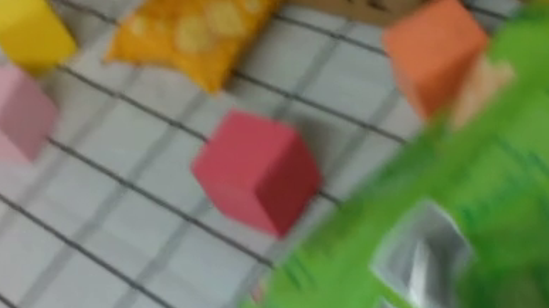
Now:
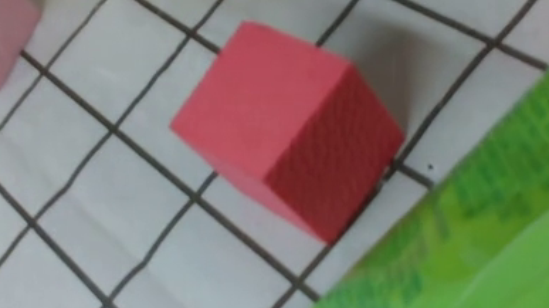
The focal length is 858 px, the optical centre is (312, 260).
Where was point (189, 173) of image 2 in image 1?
[187, 207]
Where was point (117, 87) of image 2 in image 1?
[127, 158]
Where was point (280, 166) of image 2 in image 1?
[260, 182]
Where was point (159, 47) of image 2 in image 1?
[155, 134]
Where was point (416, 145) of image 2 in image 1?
[327, 182]
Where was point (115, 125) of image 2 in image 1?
[127, 181]
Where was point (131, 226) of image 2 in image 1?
[146, 240]
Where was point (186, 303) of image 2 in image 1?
[190, 280]
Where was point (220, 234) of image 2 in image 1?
[210, 239]
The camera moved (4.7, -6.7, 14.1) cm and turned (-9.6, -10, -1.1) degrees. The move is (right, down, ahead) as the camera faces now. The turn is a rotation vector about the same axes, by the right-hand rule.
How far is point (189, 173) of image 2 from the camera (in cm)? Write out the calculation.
Match in image 1: (187, 207)
Lens distortion: small
Corrected for the turn = (187, 207) rotated by (9.6, 10, 1.1) degrees = (339, 60)
Shift in x = 339 - 189 = 150 px
Pixels from centre = 339 - 312 = 27 px
Depth = (focal length * move right - pixels from centre * move ahead) / shift = (858 * 4.7 - 27 * 14.1) / 150 = (4032.6 - 380.7) / 150 = 3651.9 / 150 = 24.3 cm
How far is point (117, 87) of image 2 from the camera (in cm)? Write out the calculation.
Match in image 1: (127, 158)
Lens distortion: small
Corrected for the turn = (127, 158) rotated by (9.6, 10, 1.1) degrees = (280, 9)
Shift in x = 280 - 117 = 163 px
Pixels from centre = 280 - 312 = -32 px
Depth = (focal length * move right - pixels from centre * move ahead) / shift = (858 * 4.7 - (-32) * 14.1) / 163 = (4032.6 - (-451.2)) / 163 = 4483.8 / 163 = 27.5 cm
